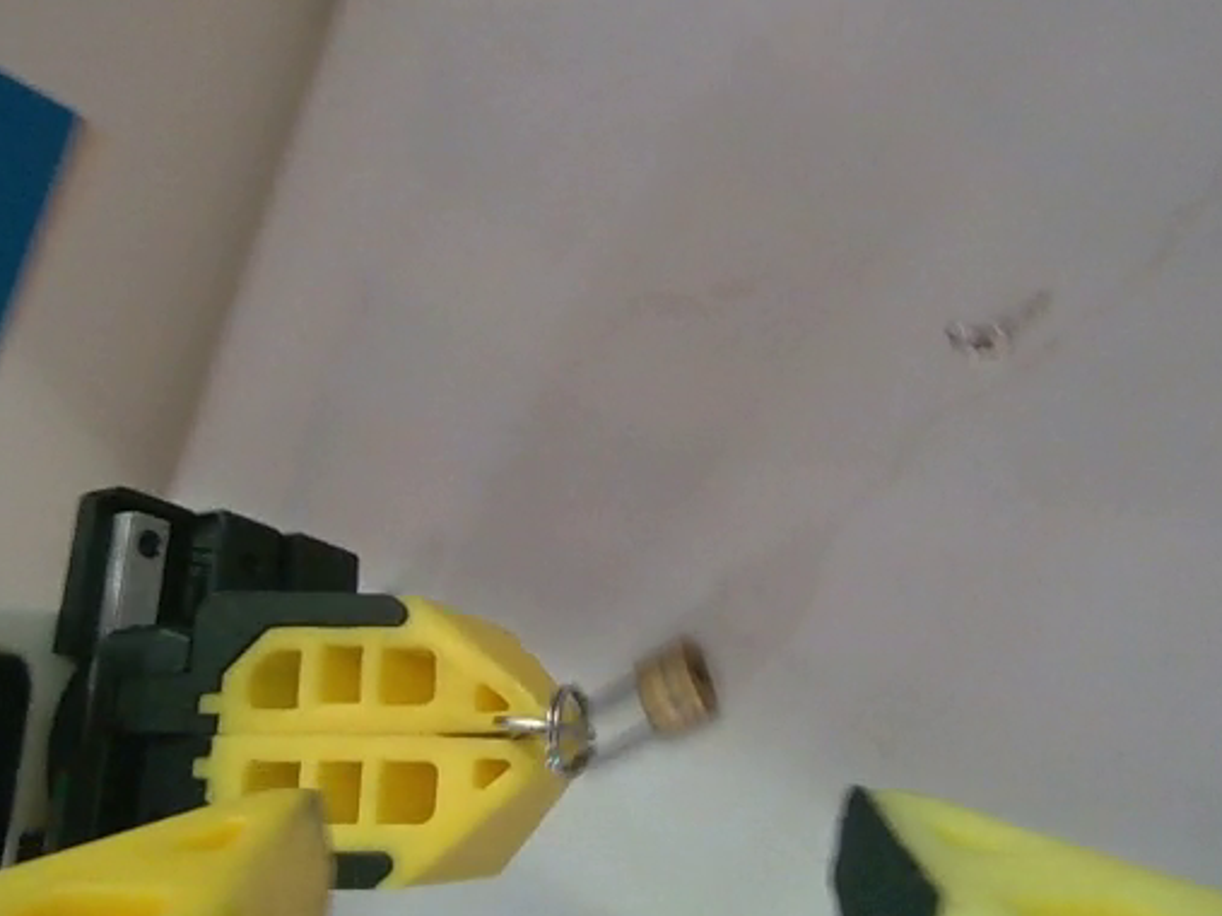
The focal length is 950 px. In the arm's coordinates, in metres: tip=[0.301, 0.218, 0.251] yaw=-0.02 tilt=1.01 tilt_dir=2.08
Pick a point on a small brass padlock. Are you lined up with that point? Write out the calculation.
Small brass padlock: at (676, 688)
Where the gripper would land if it went straight down: (1112, 848)
Offset right in the image ≈ -0.139 m
Offset up in the image ≈ 0.057 m
Image right, in the arm's axes = (cos(yaw), sin(yaw)) = (cos(-0.02), sin(-0.02)) = (1.000, -0.020)
Image up, in the arm's axes = (-sin(yaw), cos(yaw)) = (0.020, 1.000)
Move = offset right × image right + offset up × image up = -0.139 × (1.000, -0.020) + 0.057 × (0.020, 1.000) = (-0.138, 0.060) m
Goal = tip + move = (0.301, 0.218) + (-0.138, 0.060) = (0.163, 0.278) m
Length of the move = √((-0.138)² + 0.060²) = 0.150 m
Lined up (within 0.02 m)? 0.150 ≥ 0.02, so no
